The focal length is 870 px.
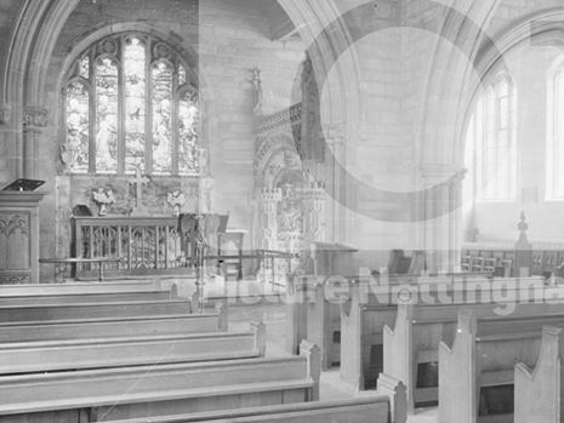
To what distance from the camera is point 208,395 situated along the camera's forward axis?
360cm

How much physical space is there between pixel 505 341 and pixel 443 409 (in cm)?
60

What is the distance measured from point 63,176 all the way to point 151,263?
2573 mm

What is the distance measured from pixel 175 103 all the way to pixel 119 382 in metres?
12.9

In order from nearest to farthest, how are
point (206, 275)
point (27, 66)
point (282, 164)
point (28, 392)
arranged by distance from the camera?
point (28, 392) < point (27, 66) < point (206, 275) < point (282, 164)

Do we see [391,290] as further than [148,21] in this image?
No

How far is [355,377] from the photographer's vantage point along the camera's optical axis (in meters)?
6.58

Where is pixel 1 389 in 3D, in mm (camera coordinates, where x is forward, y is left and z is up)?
(3736, 1089, -690)

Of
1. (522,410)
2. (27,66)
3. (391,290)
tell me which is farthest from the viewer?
(27,66)

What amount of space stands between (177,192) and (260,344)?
1202 cm

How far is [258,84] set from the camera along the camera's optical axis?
16663 millimetres

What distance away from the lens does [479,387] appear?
5.26 meters

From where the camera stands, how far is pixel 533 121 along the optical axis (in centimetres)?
1437

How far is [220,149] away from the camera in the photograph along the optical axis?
16644 millimetres

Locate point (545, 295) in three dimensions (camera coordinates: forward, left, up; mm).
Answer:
(7167, -2187, -705)

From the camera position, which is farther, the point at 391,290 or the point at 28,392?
the point at 391,290

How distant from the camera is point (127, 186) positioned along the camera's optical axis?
15942 mm

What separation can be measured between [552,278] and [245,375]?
5.89 meters

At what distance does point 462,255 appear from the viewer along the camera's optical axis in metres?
13.8

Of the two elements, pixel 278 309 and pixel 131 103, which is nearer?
pixel 278 309

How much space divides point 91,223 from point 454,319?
887 centimetres

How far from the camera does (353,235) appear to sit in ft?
37.4

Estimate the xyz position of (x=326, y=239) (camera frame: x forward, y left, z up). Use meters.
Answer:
(12.52, -0.65, -0.39)
